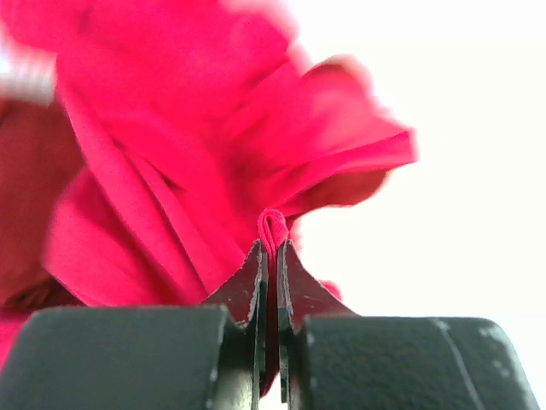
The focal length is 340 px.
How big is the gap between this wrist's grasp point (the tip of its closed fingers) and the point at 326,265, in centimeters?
21.8

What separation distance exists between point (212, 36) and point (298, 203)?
0.14 m

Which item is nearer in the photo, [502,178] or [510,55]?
[510,55]

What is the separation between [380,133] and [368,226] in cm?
14.7

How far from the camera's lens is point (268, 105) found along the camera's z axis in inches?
9.84

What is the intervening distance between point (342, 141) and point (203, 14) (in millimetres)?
134

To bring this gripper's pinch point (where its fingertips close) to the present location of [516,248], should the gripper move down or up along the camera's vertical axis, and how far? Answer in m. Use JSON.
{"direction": "down", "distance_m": 0.034}

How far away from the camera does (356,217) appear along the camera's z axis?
37.6 cm

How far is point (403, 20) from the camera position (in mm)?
282

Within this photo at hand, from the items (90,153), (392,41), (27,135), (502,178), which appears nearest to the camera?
(90,153)

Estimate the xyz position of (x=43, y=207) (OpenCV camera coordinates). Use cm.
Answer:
(-18.0, 0.0, 25.4)

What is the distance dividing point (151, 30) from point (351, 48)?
18.4 centimetres

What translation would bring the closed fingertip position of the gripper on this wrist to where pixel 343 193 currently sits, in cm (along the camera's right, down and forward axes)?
(5.2, -2.9, 10.6)

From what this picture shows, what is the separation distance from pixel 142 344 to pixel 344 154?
229 mm

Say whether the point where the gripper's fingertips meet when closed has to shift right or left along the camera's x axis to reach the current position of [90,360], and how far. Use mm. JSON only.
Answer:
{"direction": "left", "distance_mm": 16}

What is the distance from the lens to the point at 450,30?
0.29 metres

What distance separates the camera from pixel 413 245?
0.39m

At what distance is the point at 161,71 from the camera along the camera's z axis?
236 mm

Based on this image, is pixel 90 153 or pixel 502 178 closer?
pixel 90 153

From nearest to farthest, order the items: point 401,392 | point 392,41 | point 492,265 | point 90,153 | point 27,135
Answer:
point 401,392 → point 90,153 → point 27,135 → point 392,41 → point 492,265

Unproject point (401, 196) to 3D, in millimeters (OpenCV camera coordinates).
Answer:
(147, -13, 396)

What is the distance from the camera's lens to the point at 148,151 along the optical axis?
0.24m

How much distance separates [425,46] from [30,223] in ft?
1.22

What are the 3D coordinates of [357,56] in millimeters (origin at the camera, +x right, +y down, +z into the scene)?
(79, -148, 329)

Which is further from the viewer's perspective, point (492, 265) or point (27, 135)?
point (492, 265)

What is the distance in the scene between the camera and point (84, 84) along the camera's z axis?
0.23m

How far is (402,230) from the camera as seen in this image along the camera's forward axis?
38.8 centimetres
